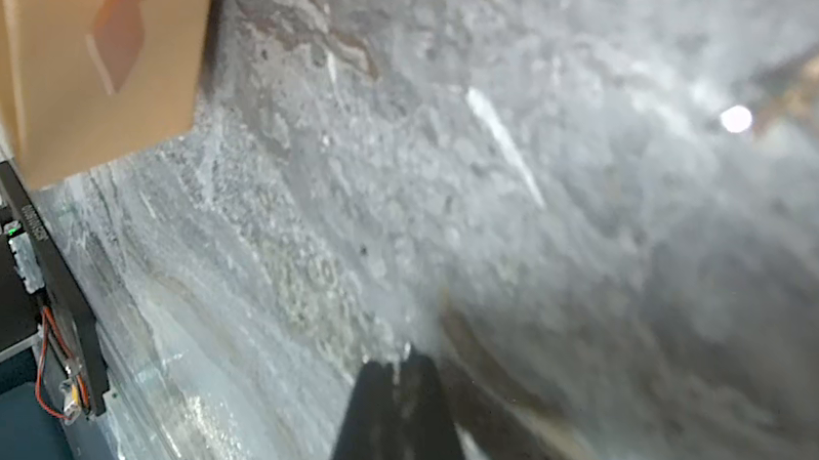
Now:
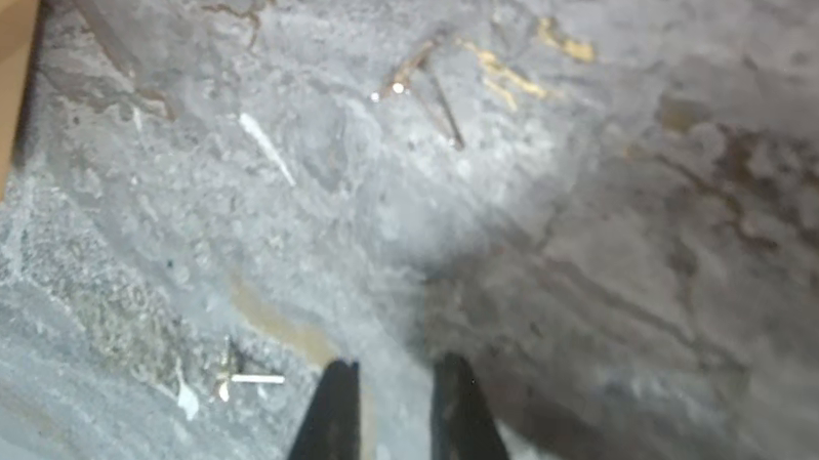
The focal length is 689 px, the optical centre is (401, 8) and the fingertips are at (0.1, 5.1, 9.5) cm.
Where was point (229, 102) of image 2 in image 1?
[452, 69]
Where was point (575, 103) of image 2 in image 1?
out of view
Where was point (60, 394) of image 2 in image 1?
[249, 335]
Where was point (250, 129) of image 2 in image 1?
[481, 113]
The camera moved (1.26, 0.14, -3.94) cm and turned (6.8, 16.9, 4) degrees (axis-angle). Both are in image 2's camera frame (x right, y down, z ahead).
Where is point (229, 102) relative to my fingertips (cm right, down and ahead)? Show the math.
Same point in image 1: (452, 69)
Lens distortion: small
Without the rotation = (452, 69) rotated by (-6.8, -16.9, -4) degrees = (252, 159)
Disparity in y = 159 - 102 = 57 px
Pixels from centre = 159 - 8 = 151 px
Depth = (focal length · move down - pixels from centre · move ahead) / disparity = (689 · 0.14 - 151 · (-3.94)) / 57 = (96.46 - (-594.94)) / 57 = 691.4 / 57 = 12.1 cm
Right of the camera ≈ -3.0 cm
Down from the camera ≈ 1.5 cm
Offset = (right, down, depth) - fingertips = (-3.0, 1.5, 12.1) - (0.1, 5.1, 9.5) = (-3.1, -3.6, 2.6) cm
Is that point where the fingertips would close? no
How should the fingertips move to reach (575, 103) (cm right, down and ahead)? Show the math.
Same point in image 1: out of view, so can't triangulate
Depth ≈ 8.2 cm
Right of the camera = (x - centre x) · depth / focal length = (575 - 401) · 8.2 / 689 = 2.1 cm
Down from the camera = (y - centre y) · depth / focal length = (103 - 8) · 8.2 / 689 = 1.1 cm
Offset = (right, down, depth) - fingertips = (2.1, 1.1, 8.2) - (0.1, 5.1, 9.5) = (2.0, -4.0, -1.3) cm
Is that point where the fingertips would close? no
